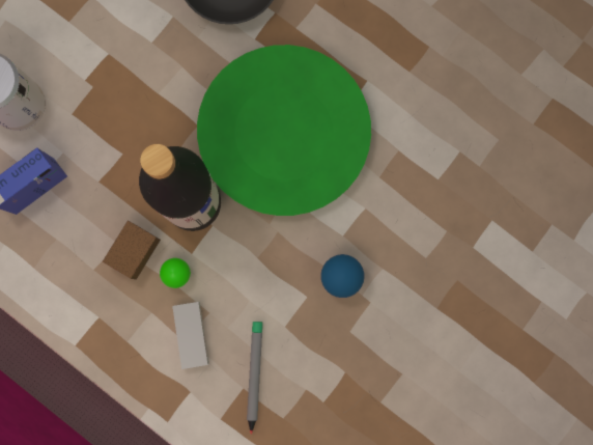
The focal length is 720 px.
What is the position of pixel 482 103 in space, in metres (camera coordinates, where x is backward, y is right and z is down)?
(-0.995, 0.258, -0.165)

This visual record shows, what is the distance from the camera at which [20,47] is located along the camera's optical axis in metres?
0.983

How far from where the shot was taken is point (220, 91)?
0.968 meters

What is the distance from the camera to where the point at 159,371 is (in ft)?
3.090

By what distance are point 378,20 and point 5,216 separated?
576mm

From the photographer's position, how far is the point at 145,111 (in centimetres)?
97.9

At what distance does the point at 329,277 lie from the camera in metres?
0.913

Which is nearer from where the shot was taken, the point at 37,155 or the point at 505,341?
the point at 37,155

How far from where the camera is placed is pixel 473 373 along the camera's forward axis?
954 mm

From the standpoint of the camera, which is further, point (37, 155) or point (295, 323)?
point (295, 323)

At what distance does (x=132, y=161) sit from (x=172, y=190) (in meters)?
0.258

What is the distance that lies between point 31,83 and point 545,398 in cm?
78.9

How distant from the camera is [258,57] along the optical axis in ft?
3.191

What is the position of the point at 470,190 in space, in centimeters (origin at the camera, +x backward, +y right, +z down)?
(-98.1, 23.7, -4.4)

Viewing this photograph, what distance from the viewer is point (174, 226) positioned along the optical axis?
96.3 cm

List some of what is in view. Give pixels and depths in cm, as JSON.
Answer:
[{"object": "block", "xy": [191, 335], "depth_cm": 93.0}, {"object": "plate", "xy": [284, 130], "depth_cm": 97.8}, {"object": "box", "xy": [131, 250], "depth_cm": 91.8}]

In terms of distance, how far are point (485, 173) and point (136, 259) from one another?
483 millimetres
